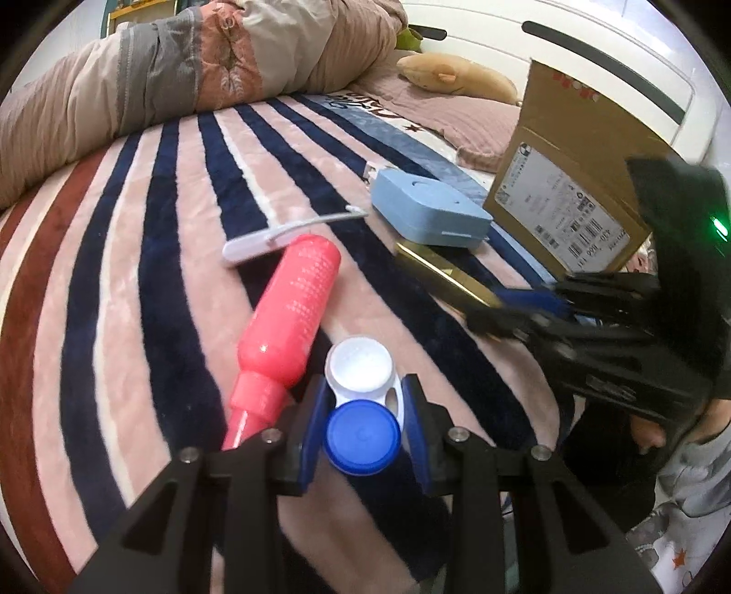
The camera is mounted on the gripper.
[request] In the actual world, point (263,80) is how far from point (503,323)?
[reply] approx 56.0 centimetres
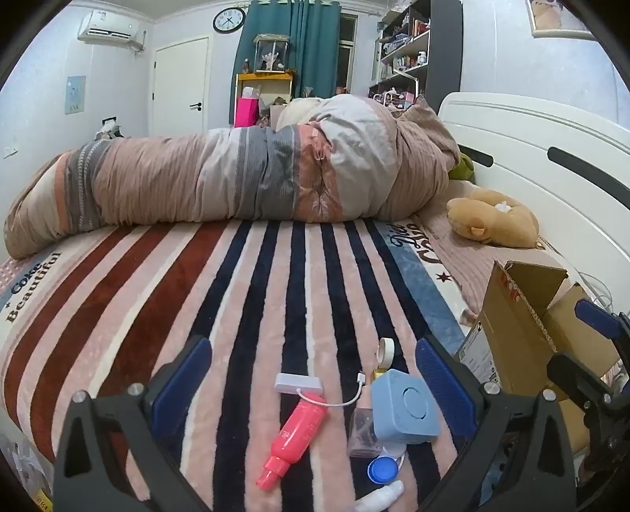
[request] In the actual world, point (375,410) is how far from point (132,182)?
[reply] approx 66.4 centimetres
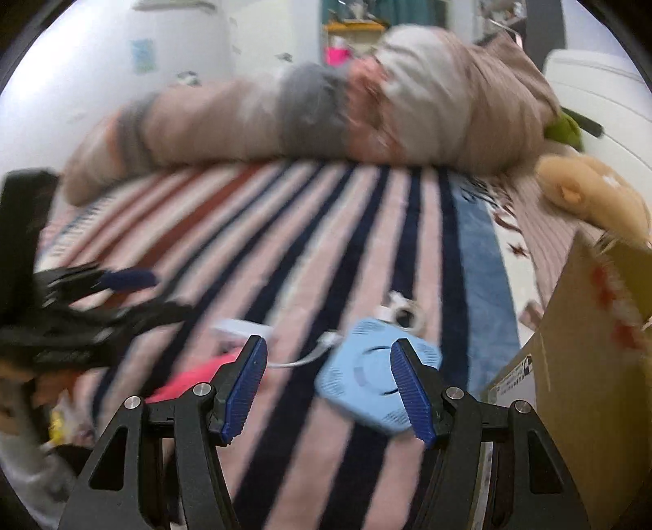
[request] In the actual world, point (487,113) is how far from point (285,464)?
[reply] approx 59.9 centimetres
